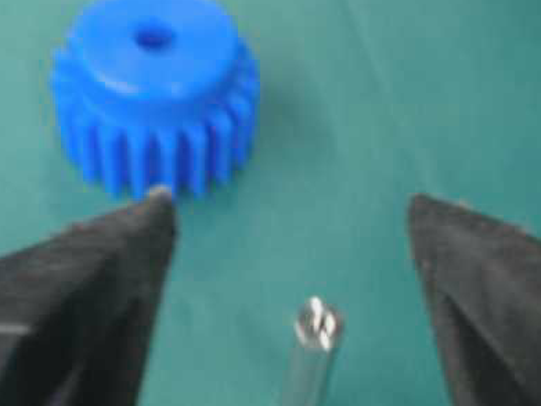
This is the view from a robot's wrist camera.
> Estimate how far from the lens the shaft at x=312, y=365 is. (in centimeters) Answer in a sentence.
Judging by eye, the shaft at x=312, y=365 is 21 cm from the camera.
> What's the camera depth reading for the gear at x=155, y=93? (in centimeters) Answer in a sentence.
The camera is separated from the gear at x=155, y=93 by 26 cm.
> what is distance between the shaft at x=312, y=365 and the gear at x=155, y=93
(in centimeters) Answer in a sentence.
The distance of the shaft at x=312, y=365 from the gear at x=155, y=93 is about 9 cm.
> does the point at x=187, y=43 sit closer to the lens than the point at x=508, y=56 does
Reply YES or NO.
YES.
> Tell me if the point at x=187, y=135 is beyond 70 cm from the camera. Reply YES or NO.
NO.
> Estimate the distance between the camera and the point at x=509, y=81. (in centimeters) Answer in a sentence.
The range from the camera to the point at x=509, y=81 is 33 cm.
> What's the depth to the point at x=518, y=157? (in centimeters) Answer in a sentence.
Seen from the camera, the point at x=518, y=157 lies at a depth of 31 cm.
